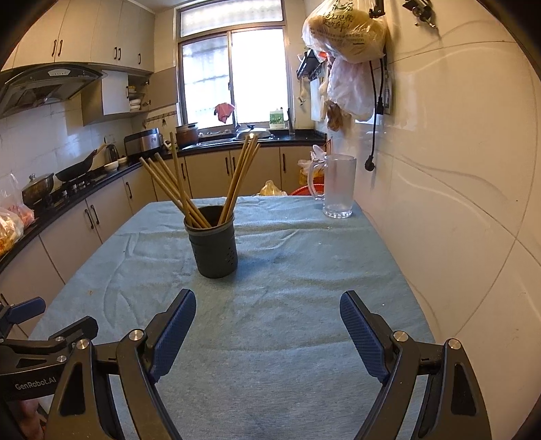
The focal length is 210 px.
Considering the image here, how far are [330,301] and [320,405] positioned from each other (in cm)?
15.5

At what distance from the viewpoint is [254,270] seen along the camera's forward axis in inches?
13.87

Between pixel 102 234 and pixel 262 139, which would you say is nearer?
pixel 102 234

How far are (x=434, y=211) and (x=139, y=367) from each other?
50.9 cm

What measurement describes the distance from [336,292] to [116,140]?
2296 millimetres

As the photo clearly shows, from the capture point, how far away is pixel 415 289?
1.344ft

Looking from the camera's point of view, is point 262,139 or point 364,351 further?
point 262,139

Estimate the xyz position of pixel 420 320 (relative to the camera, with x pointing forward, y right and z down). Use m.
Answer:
(0.222, 0.221, 0.141)

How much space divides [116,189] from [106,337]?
126.6 cm

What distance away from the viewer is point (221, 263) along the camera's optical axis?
327mm

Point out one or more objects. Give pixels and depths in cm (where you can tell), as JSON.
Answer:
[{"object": "wrinkled blue-green cloth", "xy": [281, 326], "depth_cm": 24.8}, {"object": "clear glass mug", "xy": [336, 184]}]

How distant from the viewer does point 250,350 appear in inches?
8.54

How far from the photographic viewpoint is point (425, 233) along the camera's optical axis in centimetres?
38.6

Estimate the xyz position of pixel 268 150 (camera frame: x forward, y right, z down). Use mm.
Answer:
(1452, -16, -497)

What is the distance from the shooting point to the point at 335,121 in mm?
982

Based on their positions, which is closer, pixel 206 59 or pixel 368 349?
pixel 368 349

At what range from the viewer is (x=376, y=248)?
385 mm

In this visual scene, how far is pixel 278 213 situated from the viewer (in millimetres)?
543
